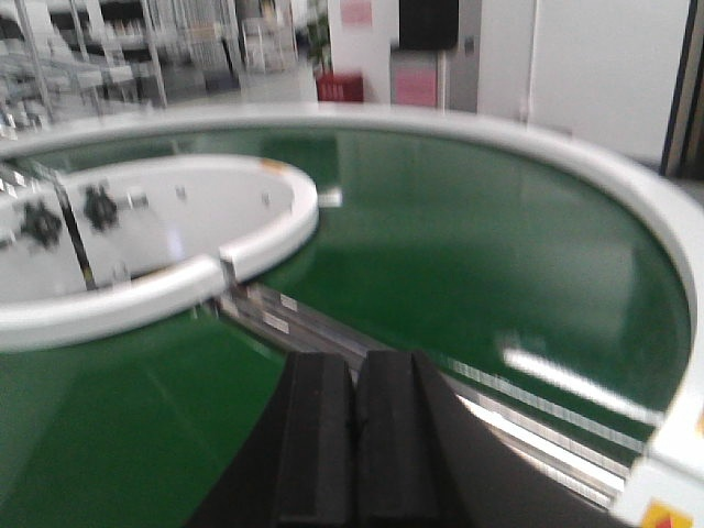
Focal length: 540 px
What's the distance from my viewpoint to the point at column 384, row 512? A rough figure will do. 8 cm from the camera.
How far off is the point at column 342, row 156 from whoever took this picture? A rough figure will do. Looks like 123 cm.
What distance separates the point at column 326, row 347 from the camera? A rough figure will do. The point at column 326, row 347 sits about 58 cm away.
Need the farther of the point at column 486, row 213 and the point at column 682, row 396 from the camera. The more distant is the point at column 486, row 213.
Depth reading at the point at column 342, row 403? A rough figure will do. Around 10 cm.
